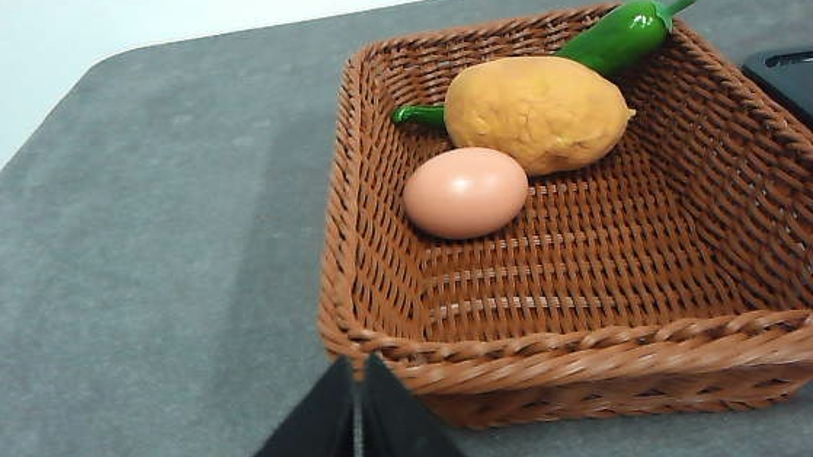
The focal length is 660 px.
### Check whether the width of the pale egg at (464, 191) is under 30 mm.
no

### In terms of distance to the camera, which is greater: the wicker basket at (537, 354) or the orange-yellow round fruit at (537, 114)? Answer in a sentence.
Of the pair the wicker basket at (537, 354) and the orange-yellow round fruit at (537, 114), the one farther out is the orange-yellow round fruit.

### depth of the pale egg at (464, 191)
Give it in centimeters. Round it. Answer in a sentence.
The distance from the camera to the pale egg at (464, 191) is 30 cm.

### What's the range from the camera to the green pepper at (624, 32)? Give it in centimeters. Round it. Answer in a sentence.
In this image, the depth of the green pepper at (624, 32) is roughly 36 cm.

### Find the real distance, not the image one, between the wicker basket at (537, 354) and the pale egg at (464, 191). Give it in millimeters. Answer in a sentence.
The distance from the wicker basket at (537, 354) to the pale egg at (464, 191) is 120 mm.

